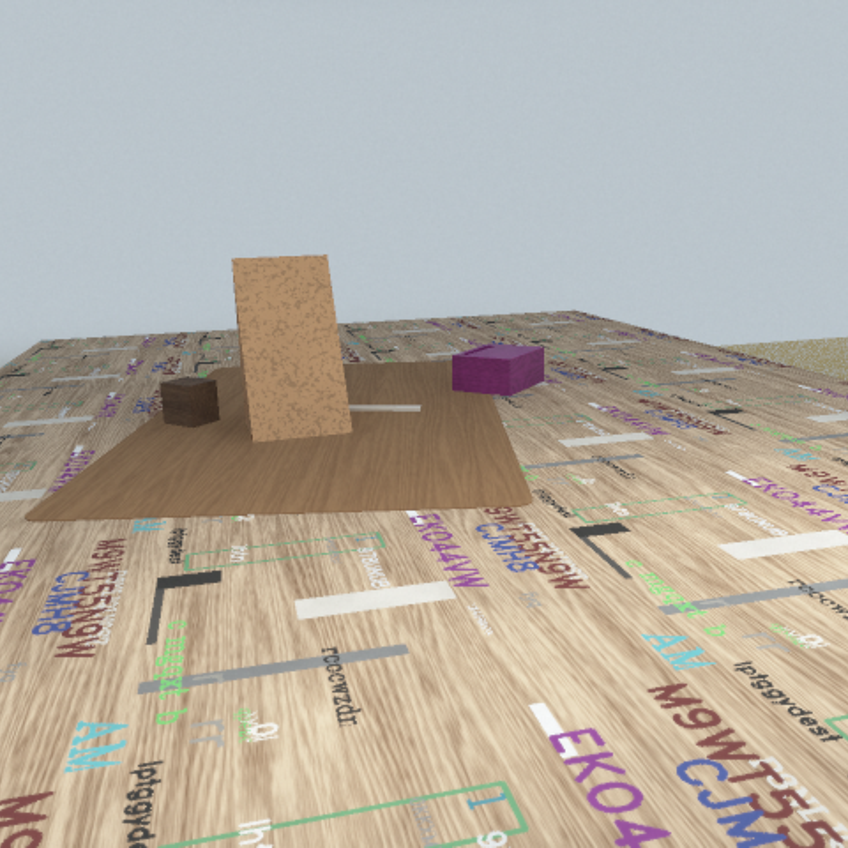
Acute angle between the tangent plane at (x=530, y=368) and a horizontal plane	90°
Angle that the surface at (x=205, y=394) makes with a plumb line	0°
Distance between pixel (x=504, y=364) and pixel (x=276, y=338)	29 centimeters
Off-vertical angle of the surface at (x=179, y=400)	0°
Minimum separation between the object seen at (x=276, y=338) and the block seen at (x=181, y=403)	3 centimeters
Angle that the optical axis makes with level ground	14°
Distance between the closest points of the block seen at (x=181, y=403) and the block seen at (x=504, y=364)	29 centimeters
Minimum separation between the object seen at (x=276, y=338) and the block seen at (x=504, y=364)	17 centimeters
